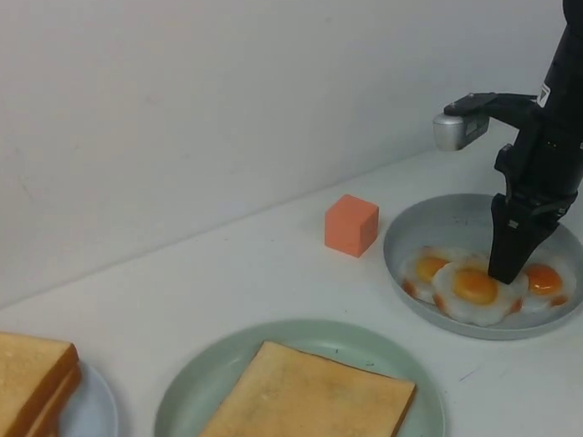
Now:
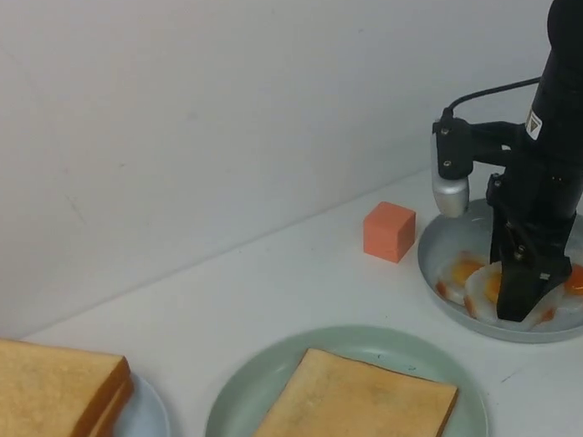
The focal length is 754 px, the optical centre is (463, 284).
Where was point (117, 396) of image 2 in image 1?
[64, 384]
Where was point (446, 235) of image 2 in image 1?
[411, 229]
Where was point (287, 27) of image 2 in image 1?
[253, 13]
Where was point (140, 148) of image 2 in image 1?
[96, 130]
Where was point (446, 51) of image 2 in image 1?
[415, 46]
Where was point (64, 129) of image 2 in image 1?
[17, 107]
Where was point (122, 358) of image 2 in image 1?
[70, 346]
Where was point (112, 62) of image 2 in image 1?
[70, 40]
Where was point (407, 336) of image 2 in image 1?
[367, 331]
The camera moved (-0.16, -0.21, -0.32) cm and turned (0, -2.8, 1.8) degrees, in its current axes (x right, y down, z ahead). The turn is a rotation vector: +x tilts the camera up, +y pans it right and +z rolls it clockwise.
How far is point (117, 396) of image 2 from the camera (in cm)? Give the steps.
Same point in image 1: (64, 384)
Lens distortion: small
Corrected for the turn = (64, 384) rotated by (0, 2.8, -1.8) degrees = (113, 393)
Parallax in x = 113 - 117 = -4 px, too small to triangulate
Depth by eye ≈ 50.0 cm
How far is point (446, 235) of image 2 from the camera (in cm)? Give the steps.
Same point in image 1: (411, 229)
Lens distortion: small
Corrected for the turn = (411, 229) rotated by (0, 2.8, -1.8) degrees = (446, 230)
Parallax in y = 230 - 235 = -5 px, too small to triangulate
Depth by eye ≈ 69.9 cm
